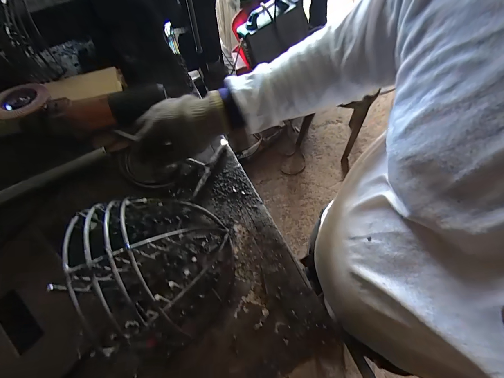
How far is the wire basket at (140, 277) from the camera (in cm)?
33.6
